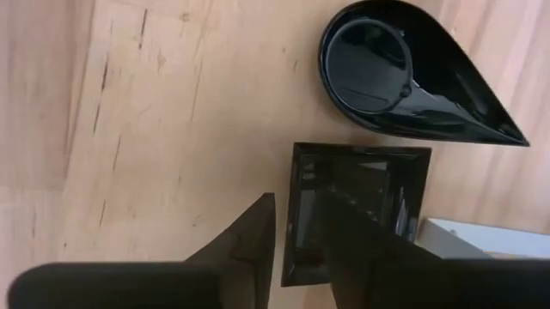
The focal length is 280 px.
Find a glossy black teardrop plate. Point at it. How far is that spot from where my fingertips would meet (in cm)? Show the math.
Where the fingertips would meet: pixel (299, 203), depth ≈ 10.9 cm
Glossy black teardrop plate: pixel (387, 44), depth ≈ 10.9 cm
Ahead = object depth − fingertip depth = 10.9 − 10.9 = 0.0 cm
Right of the fingertips ≈ 3.5 cm
Down from the fingertips ≈ -6.3 cm
Straight-line distance = √(ahead² + right² + down²) = √(0.0² + 3.5² + (-6.3)²) = 7.2 cm
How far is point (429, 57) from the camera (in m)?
0.11
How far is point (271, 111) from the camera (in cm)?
11.9
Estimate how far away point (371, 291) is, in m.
0.06
